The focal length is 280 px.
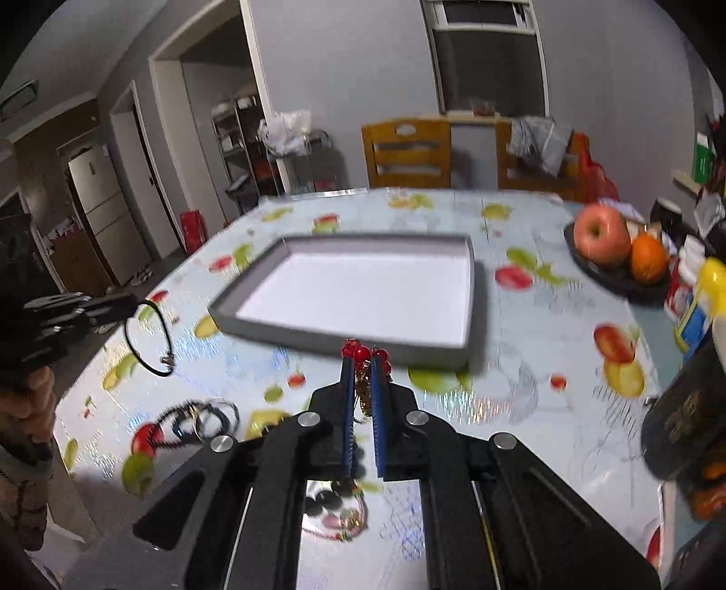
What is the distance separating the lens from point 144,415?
0.231 m

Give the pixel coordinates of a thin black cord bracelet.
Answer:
(150, 338)

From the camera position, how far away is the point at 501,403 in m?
0.196

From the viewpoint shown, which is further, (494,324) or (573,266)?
(573,266)

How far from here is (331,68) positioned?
1038 millimetres

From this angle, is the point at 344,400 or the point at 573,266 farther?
the point at 573,266

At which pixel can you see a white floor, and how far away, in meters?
(370, 296), 0.334 meters

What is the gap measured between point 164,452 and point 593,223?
560 mm

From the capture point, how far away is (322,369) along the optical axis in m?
0.260

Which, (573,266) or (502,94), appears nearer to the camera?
(573,266)

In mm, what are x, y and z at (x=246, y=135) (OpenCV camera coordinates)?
(-1048, -1501, 2110)

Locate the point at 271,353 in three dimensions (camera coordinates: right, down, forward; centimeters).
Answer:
(-9.5, 6.0, 28.7)

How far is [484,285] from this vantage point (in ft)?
1.041

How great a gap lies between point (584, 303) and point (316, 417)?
0.334 m

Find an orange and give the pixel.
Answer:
(649, 258)

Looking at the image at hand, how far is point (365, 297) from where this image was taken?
1.095 feet

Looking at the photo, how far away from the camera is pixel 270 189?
8.108 feet

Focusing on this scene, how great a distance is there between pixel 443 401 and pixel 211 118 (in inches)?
114.39

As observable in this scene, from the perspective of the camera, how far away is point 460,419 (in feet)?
0.637
